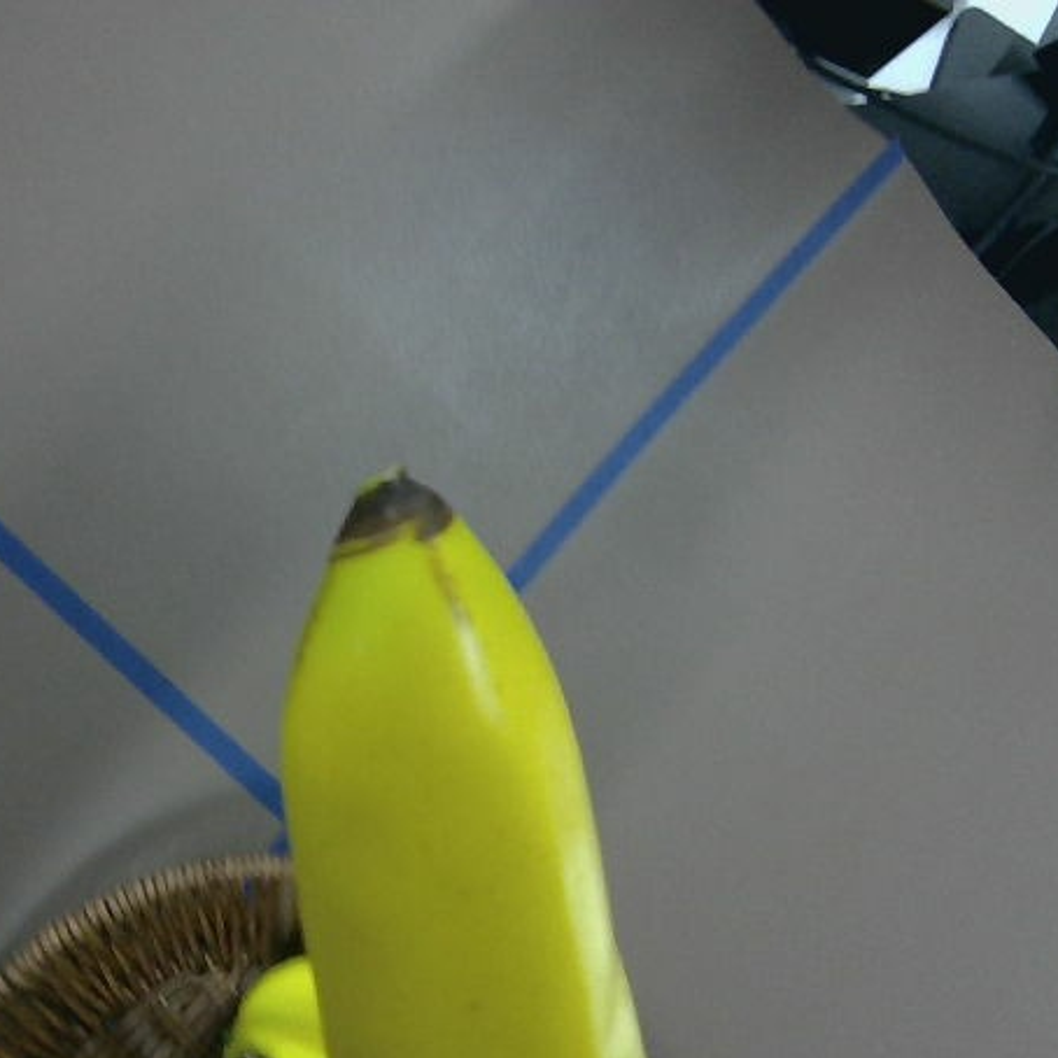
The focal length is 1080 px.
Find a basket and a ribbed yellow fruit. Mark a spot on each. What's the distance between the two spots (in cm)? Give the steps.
Basket: at (127, 989), depth ≈ 37.9 cm
Ribbed yellow fruit: at (474, 991), depth ≈ 11.5 cm
Gap in the image plane ≈ 15.2 cm
Depth gap = 37.9 - 11.5 = 26.4 cm
Straight-line distance = √(gap in the image plane² + depth gap²) = √(15.2² + 26.4²) = 30.5 cm
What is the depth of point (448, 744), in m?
0.12
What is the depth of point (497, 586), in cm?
12.6
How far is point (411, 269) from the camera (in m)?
0.44
